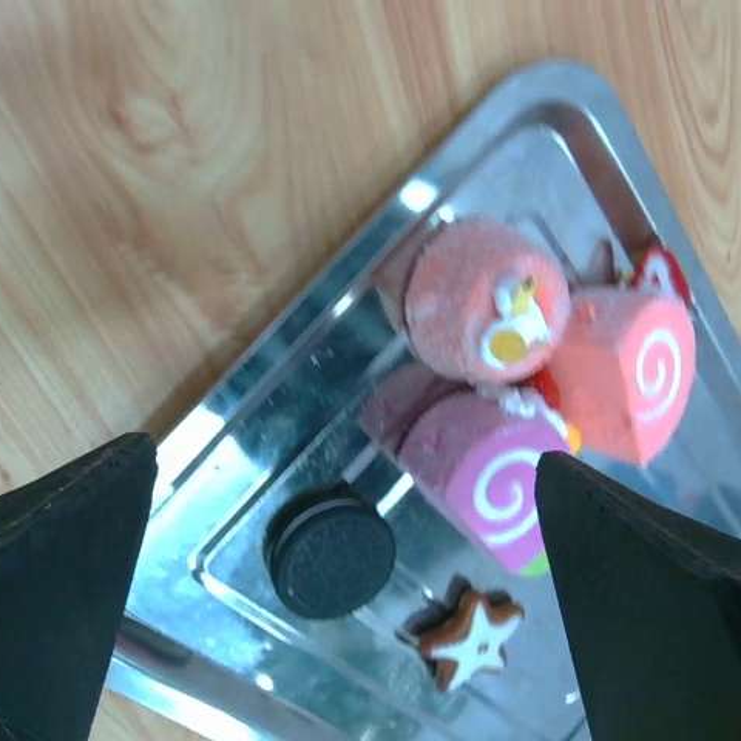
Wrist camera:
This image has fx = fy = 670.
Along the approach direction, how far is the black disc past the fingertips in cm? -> 2.3 cm or so.
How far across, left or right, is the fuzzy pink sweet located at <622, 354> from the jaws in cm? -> From here, 9.0 cm right.
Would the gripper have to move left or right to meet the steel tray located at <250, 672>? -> Pretty sure it's left.
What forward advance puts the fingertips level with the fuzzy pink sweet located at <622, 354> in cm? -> 6.5 cm or so.
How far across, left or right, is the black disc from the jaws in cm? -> That's 0.5 cm left.
